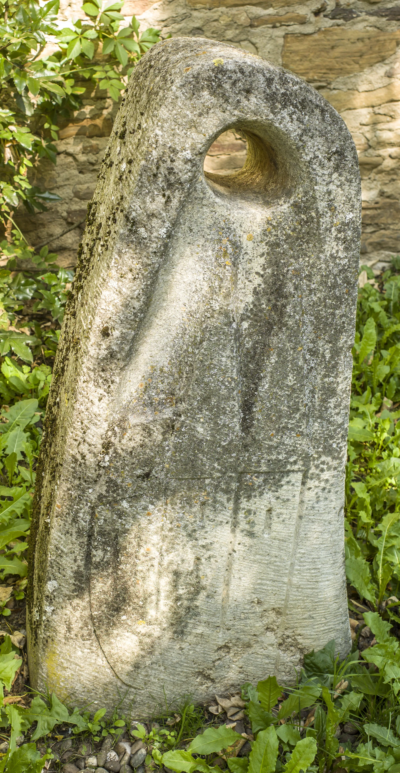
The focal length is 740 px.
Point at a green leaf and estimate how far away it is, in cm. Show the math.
Pixel: (213, 740)
Edges: (167, 765), (238, 733)
Apparent size = √((238 − 167)² + (765 − 733)²) = 78 px
True size ≈ 12.1 cm
Depth = focal length × true size / apparent size = 740 × 12.1 / 78 = 114.8 cm
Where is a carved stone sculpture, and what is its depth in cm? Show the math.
Pixel: (200, 396)
Edges: (149, 706), (242, 52)
Apparent size = √((242 − 149)² + (706 − 52)²) = 661 px
True size ≈ 95.1 cm
Depth = focal length × true size / apparent size = 740 × 95.1 / 661 = 106.5 cm
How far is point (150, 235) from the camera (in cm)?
97.1
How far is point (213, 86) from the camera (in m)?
0.93
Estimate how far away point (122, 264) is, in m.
0.98
